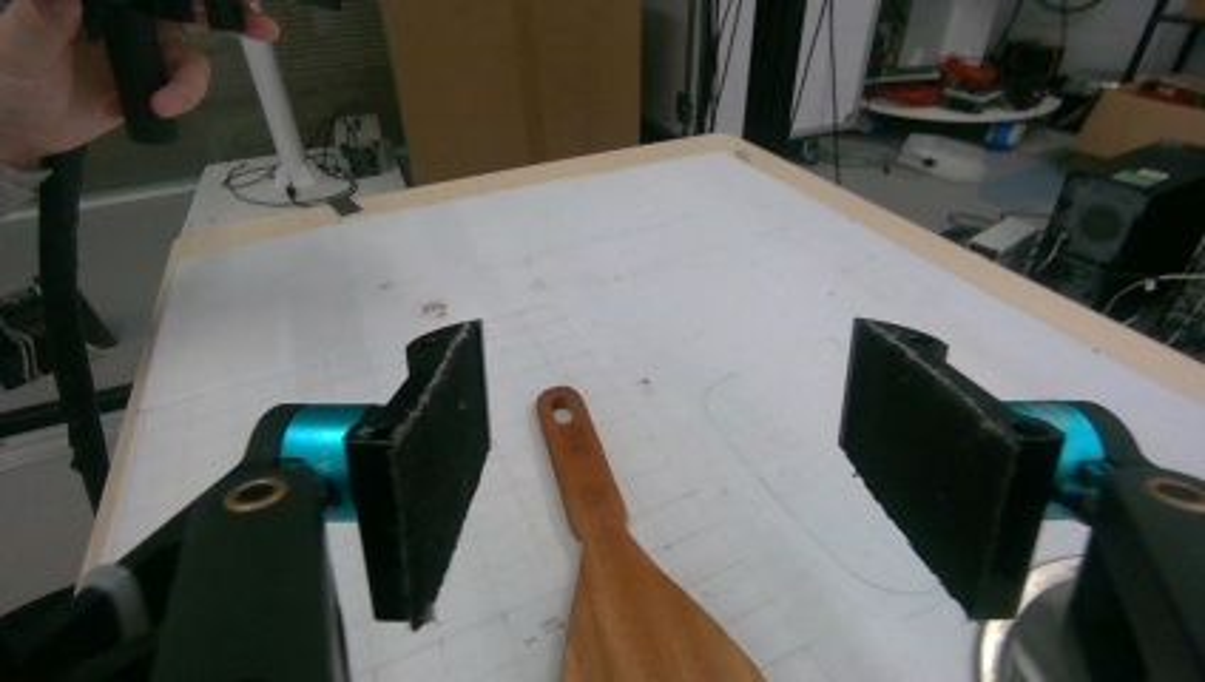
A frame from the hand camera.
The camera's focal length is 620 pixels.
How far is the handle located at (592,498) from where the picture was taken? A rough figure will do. 266mm
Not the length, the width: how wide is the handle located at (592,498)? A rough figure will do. 22mm
